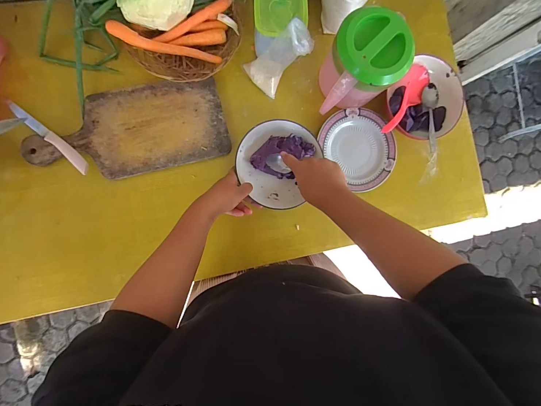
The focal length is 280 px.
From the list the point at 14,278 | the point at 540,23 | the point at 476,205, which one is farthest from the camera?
the point at 540,23

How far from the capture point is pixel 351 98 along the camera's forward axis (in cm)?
58.9

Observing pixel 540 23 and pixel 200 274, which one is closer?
pixel 200 274

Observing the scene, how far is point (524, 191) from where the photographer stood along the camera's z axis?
161.5 cm

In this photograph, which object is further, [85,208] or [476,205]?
[476,205]

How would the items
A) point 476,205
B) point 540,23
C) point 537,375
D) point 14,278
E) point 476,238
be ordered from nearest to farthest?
point 537,375 → point 14,278 → point 476,205 → point 540,23 → point 476,238

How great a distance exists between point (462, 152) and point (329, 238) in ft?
1.239

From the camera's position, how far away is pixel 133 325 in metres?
0.321

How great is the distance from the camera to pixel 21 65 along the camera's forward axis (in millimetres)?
539

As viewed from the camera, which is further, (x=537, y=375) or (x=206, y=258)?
(x=206, y=258)

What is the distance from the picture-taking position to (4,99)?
517mm

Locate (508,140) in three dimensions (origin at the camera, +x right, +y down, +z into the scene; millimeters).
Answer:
(1313, -348, 1558)

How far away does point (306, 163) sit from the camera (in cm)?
49.5

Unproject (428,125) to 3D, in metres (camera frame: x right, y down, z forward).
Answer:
(0.342, -0.169, 0.611)

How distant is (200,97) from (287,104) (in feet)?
0.605

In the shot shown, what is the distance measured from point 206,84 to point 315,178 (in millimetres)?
301

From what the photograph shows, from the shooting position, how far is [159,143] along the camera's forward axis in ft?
1.812

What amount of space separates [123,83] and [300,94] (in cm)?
36.9

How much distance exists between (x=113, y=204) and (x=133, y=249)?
3.73 inches

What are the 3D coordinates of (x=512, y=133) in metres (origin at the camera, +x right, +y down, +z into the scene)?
(1.299, -0.373, 1.514)

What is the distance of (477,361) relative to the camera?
208mm

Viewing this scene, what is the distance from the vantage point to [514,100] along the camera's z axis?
1567mm

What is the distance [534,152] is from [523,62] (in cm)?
50.8
